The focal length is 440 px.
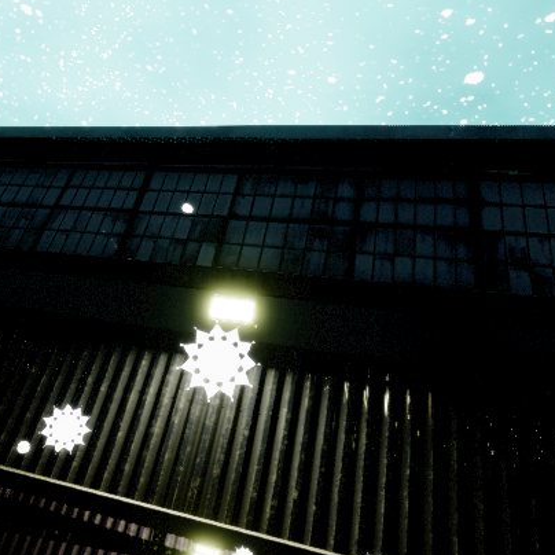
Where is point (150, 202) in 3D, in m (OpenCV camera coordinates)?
(-1.62, -0.95, 5.40)

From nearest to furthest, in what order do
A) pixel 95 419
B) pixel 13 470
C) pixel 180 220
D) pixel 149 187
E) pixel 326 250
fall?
1. pixel 13 470
2. pixel 95 419
3. pixel 326 250
4. pixel 180 220
5. pixel 149 187

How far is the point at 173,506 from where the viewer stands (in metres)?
3.56

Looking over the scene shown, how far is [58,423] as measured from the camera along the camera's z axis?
1873 mm

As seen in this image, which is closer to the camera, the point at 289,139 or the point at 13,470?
the point at 13,470

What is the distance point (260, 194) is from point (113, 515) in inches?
140

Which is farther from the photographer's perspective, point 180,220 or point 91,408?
point 180,220

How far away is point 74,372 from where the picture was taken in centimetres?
424

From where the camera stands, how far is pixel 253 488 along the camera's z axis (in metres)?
3.55

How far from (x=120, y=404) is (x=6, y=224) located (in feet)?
10.7

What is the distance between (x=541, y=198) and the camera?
468 cm

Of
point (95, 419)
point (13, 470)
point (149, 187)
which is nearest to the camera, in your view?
point (13, 470)

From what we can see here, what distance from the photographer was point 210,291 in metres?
4.49

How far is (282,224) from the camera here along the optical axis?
496cm

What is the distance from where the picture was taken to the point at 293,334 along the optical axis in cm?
414

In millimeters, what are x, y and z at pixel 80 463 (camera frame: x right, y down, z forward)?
(-1749, 1635, 3806)

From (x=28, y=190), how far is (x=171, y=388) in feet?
12.5

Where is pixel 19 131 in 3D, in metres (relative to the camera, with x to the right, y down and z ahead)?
(-3.76, -2.14, 6.06)

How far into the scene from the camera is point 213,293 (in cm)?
447

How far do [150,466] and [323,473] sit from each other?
4.77ft

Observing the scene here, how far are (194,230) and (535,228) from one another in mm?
3553

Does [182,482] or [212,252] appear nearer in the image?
[182,482]

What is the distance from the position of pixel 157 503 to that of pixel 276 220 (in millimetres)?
3028
